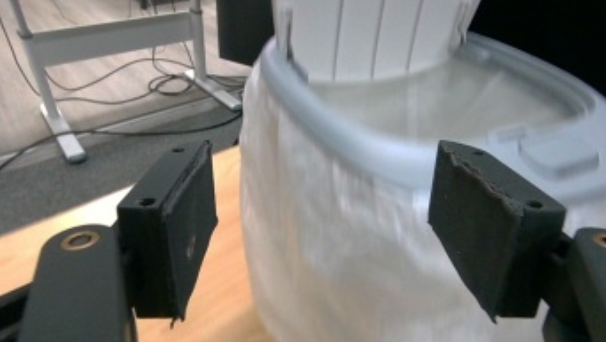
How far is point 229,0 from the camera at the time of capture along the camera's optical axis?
1910 mm

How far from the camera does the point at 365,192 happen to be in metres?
0.157

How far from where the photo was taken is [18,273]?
1.249 feet

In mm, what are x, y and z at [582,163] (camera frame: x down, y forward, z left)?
(-3, 169, -123)

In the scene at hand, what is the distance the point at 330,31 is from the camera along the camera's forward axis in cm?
25.3

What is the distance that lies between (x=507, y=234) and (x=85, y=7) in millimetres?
3543

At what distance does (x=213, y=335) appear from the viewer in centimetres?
34.8

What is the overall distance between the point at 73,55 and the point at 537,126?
1.849m

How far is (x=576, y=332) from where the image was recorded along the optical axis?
0.224ft

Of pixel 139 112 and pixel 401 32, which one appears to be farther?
pixel 139 112

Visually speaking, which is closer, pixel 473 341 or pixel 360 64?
pixel 473 341

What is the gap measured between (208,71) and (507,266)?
2318 mm

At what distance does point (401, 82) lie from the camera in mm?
295

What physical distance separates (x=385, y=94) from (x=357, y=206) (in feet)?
0.508

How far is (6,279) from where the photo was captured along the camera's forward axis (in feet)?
1.229

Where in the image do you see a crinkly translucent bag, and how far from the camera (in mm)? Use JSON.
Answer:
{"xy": [341, 252], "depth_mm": 164}

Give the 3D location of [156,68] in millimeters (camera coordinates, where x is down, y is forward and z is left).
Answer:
(-602, 2243, 857)
